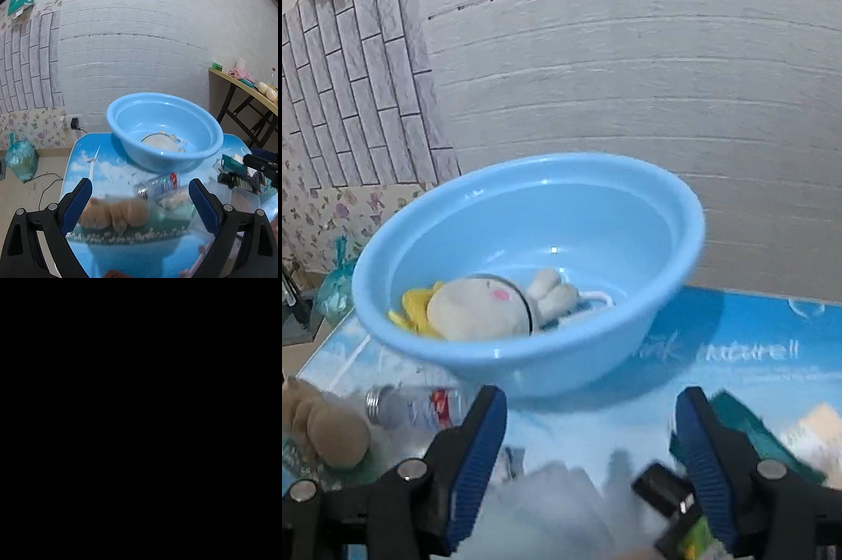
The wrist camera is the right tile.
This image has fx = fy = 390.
distance the surface at (683, 347) to the pale stuffed doll at (482, 308) (cm) ... 14.9
the surface at (789, 119) distance from the surface at (660, 131) (cm) ... 24.1
depth at the pale stuffed doll at (482, 308) (cm) ... 24.2
measured depth of the surface at (660, 131) (cm) ... 66.7
far object the surface at (709, 261) vs the surface at (640, 74) ... surface at (709, 261)
distance from the surface at (640, 74) to the surface at (709, 261) (cm) ... 42.5
the surface at (789, 119) z distance from camera (cm) ... 55.7
